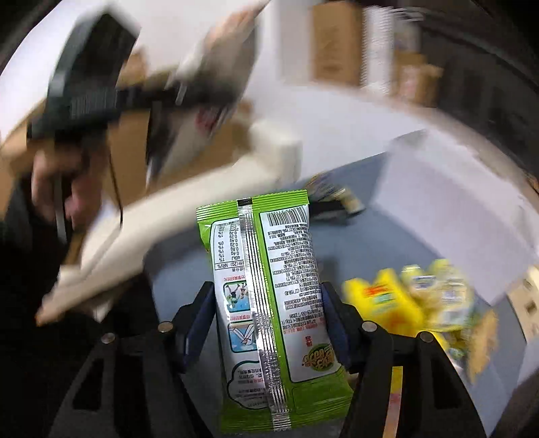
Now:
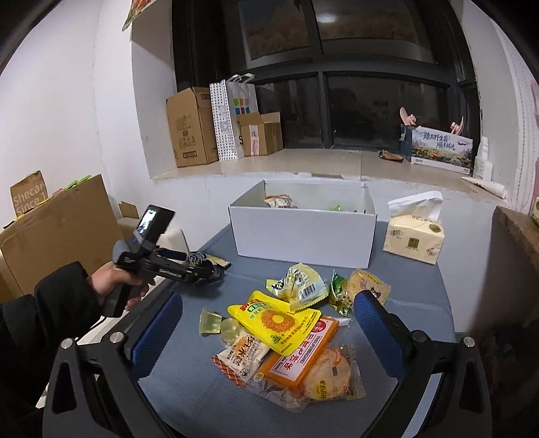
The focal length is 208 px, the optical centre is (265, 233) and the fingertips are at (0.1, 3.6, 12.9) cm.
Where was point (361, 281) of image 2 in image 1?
[491, 329]
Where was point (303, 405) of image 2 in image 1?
out of view
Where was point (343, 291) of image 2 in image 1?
[473, 332]
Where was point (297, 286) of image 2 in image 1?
[444, 300]
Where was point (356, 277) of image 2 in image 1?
[490, 320]
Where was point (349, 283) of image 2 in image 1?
[484, 327]
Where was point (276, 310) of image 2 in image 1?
[407, 318]
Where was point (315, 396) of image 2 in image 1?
out of view
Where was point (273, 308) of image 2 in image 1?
[405, 313]
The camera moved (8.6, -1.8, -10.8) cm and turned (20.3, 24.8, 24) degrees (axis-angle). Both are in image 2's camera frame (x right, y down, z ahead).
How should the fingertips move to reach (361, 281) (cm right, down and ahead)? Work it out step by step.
Match in image 1: (491, 329)
Lens distortion: too large to triangulate
Depth ≈ 29.5 cm
Right of the camera ≈ 15.0 cm
Down from the camera ≈ 7.6 cm
From the fingertips = (right, down, depth) - fingertips = (15.0, 7.6, 29.5) - (0.1, 3.6, 12.9) = (14.9, 4.0, 16.6) cm
Between the fingers? no
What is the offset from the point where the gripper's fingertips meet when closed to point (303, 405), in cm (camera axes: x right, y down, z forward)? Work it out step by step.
Match in image 1: out of view, so can't triangulate
Depth ≈ 17.5 cm
Right of the camera ≈ 4.3 cm
Down from the camera ≈ 20.0 cm
From the fingertips = (right, down, depth) - fingertips = (4.3, 20.0, 17.5) - (0.1, 3.6, 12.9) = (4.2, 16.4, 4.6) cm
Between the fingers? no
